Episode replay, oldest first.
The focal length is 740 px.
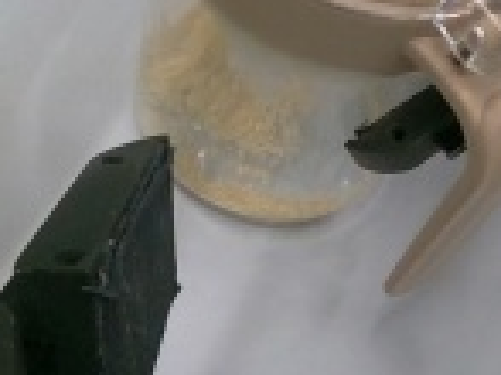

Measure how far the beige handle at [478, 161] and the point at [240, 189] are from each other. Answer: 7.7 centimetres.
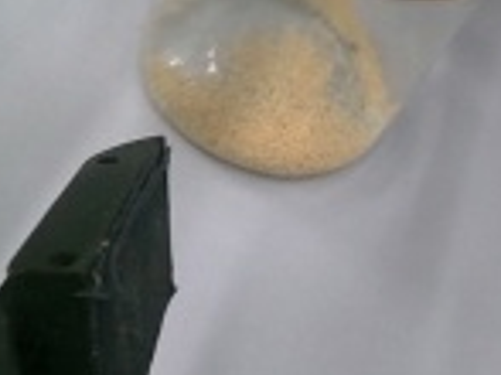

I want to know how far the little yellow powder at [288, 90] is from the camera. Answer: 18.1 centimetres.
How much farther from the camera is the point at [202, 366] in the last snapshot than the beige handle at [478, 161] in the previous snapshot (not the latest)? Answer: 3.8 centimetres.
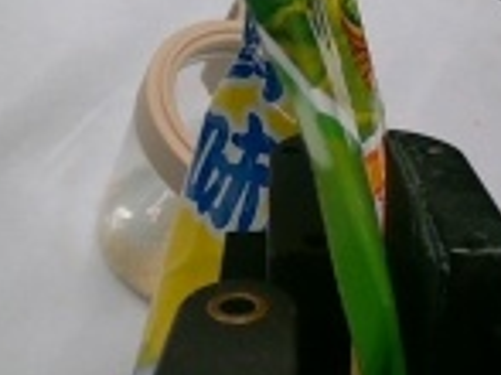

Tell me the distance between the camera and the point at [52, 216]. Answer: 31.0 centimetres.
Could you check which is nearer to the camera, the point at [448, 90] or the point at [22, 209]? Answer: The point at [22, 209].
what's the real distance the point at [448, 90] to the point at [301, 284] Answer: 38.3 centimetres.
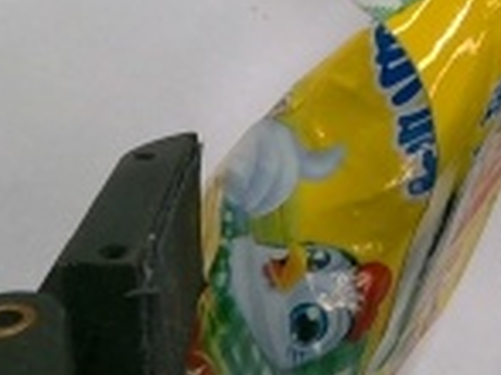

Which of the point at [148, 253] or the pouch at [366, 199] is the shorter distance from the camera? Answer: The point at [148, 253].
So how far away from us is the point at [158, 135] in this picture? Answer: 27.2 centimetres.
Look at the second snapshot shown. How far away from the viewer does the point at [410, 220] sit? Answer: 21.8 centimetres.
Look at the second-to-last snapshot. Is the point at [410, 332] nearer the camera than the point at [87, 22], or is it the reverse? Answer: The point at [410, 332].
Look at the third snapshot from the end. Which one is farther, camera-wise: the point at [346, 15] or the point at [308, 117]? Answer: The point at [308, 117].
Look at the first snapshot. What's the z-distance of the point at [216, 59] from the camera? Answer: 17.0 centimetres.
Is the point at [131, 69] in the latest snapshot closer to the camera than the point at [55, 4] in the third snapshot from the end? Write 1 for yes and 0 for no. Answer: 0
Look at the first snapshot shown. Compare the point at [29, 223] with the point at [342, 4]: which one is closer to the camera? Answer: The point at [342, 4].
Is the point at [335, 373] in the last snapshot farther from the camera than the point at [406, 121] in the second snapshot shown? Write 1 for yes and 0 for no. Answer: 0
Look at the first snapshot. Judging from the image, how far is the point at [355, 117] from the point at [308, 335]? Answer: 6.2 centimetres.
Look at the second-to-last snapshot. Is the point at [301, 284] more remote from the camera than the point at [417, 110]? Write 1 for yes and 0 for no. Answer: 0
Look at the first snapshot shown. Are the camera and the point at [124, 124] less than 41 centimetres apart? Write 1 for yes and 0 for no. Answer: 1
